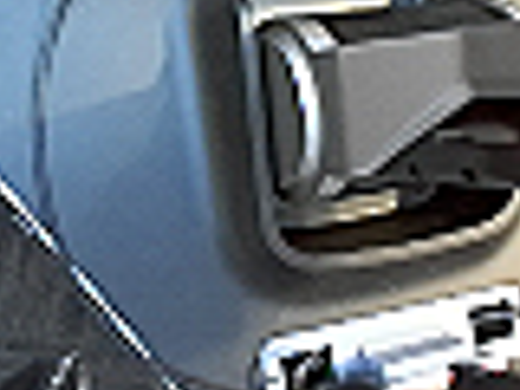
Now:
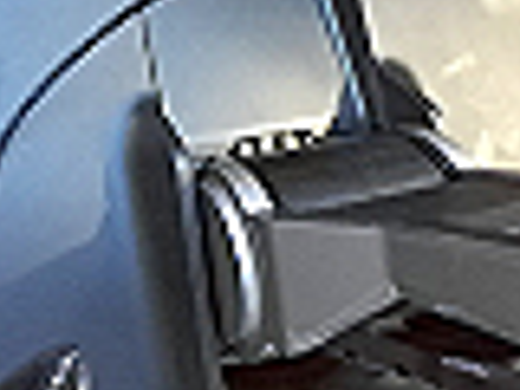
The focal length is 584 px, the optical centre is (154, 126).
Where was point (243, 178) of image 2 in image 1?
[308, 24]
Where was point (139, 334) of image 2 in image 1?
[195, 184]
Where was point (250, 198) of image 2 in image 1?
[315, 38]
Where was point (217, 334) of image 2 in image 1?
[275, 184]
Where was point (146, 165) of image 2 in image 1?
[207, 23]
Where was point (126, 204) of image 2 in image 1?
[186, 60]
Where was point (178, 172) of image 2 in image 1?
[242, 25]
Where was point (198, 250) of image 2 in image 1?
[258, 102]
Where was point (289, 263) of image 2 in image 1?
[354, 86]
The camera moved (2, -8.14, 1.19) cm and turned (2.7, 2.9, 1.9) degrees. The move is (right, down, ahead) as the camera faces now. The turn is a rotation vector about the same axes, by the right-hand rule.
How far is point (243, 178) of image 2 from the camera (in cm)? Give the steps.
Same point in image 1: (308, 24)
Lens distortion: small
Without the rotation = (308, 24) rotated by (-2.7, -2.9, -1.9) degrees = (273, 49)
Parallax in y = 49 - 178 = -129 px
Pixels from centre = 49 - 126 = -77 px
Depth = (focal length * move down - pixels from centre * move ahead) / parallax = (584 * (-8.14) - (-77) * 1.19) / (-129) = (-4753.76 - (-91.63)) / (-129) = -4662.13 / (-129) = 36.1 cm
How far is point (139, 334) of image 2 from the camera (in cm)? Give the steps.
Same point in image 1: (195, 184)
Lens distortion: small
Without the rotation = (195, 184) rotated by (-2.7, -2.9, -1.9) degrees = (168, 211)
Parallax in y = 211 - 334 = -123 px
Pixels from centre = 211 - 126 = 85 px
Depth = (focal length * move down - pixels from centre * move ahead) / parallax = (584 * (-8.14) - 85 * 1.19) / (-123) = (-4753.76 - 101.15) / (-123) = -4854.91 / (-123) = 39.5 cm
